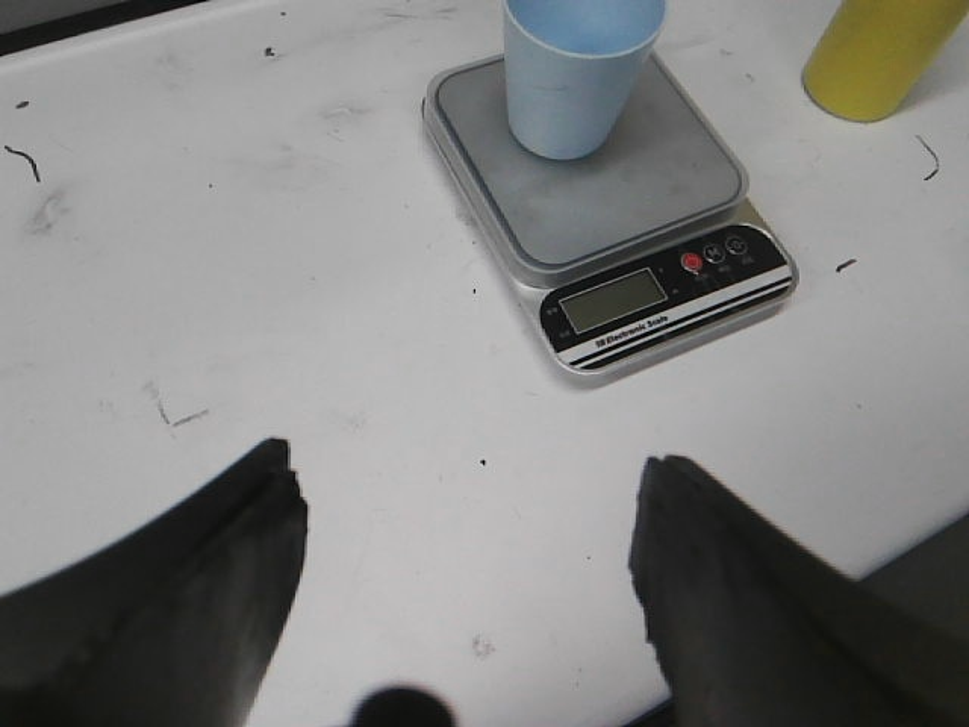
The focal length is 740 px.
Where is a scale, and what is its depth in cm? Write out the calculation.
Position in the image: (638, 253)
Edge pixels: (494, 252), (717, 135)
Size in pixels = √((717 - 494)² + (252 - 135)²) = 252 px
Real size ≈ 14.5 cm
Distance = focal length × real size / size in pixels = 740 × 14.5 / 252 = 42.6 cm
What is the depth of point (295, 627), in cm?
32.0
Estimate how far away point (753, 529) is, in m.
0.09
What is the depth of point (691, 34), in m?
0.51
